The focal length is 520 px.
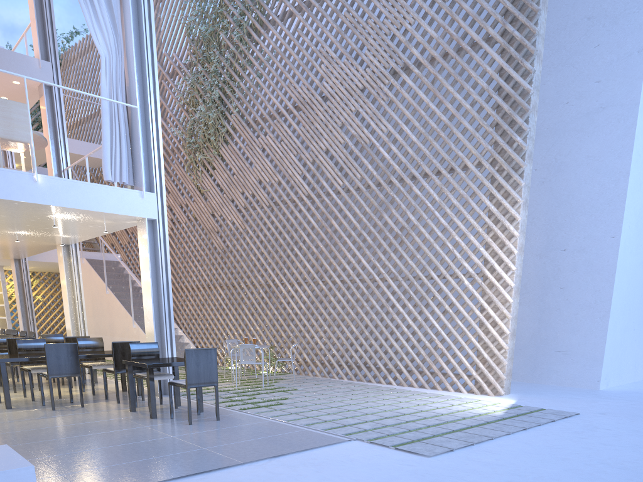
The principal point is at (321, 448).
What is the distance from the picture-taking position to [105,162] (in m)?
3.37

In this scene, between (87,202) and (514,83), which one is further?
(514,83)

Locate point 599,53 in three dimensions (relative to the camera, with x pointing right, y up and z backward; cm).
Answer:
(213, 303, -396)

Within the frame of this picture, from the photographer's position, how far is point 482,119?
12.0ft

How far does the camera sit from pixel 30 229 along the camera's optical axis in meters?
4.03

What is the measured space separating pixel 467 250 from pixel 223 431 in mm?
2454

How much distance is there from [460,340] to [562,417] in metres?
1.22

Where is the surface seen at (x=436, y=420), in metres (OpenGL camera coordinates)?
(0.67, 0.16, -3.00)

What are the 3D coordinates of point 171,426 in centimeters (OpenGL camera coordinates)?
(-82, 12, -281)

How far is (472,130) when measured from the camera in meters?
3.71

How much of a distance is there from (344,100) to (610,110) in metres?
2.09

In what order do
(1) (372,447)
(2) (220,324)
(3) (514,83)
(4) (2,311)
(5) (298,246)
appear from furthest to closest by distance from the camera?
(4) (2,311), (5) (298,246), (2) (220,324), (3) (514,83), (1) (372,447)

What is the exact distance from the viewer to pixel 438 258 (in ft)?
17.4

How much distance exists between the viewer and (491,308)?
3.95 m

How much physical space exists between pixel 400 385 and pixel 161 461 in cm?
285

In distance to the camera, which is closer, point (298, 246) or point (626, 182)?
point (626, 182)

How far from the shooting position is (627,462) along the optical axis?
7.21 ft

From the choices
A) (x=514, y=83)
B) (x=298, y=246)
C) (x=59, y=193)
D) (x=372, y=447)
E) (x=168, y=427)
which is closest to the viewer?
(x=372, y=447)

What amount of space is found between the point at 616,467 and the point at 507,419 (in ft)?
3.17

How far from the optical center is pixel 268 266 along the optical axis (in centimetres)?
532

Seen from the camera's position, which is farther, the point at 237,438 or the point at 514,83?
the point at 514,83

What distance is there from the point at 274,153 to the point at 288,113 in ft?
1.18

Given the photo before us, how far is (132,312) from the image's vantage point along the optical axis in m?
6.13
